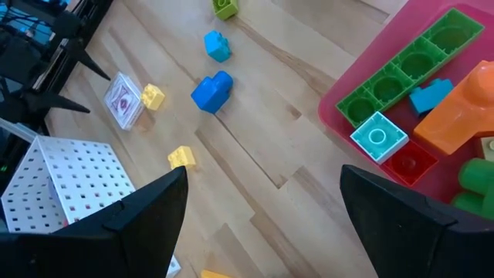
**Question:** Fingers closer to the orange block at column 460, row 119 or the long green block at column 453, row 32?
A. the long green block
B. the orange block
**Answer:** B. the orange block

**Question:** is the lighter blue block at column 378, row 136 more right than the gripper fingers
A. No
B. Yes
**Answer:** B. Yes

**Question:** In the gripper's own frame, what is the left/right and up/down move toward the pink tray at column 421, row 11?
A. left 17.3 centimeters / down 8.8 centimeters
B. right 17.3 centimeters / up 8.8 centimeters
C. right 17.3 centimeters / down 8.8 centimeters
D. left 17.3 centimeters / up 8.8 centimeters
**Answer:** B. right 17.3 centimeters / up 8.8 centimeters

**Question:** If the hand keeps moving straight where it points, how far until the fingertips are level with the lighter blue block at column 378, row 136?
A. 6.1 centimeters
B. 18.0 centimeters
C. 30.9 centimeters
D. 10.5 centimeters
**Answer:** D. 10.5 centimeters

**Question:** What's the remaining forward stroke to the pink tray at column 421, row 11?
A. 4.1 centimeters
B. 8.9 centimeters
C. 19.4 centimeters
**Answer:** C. 19.4 centimeters

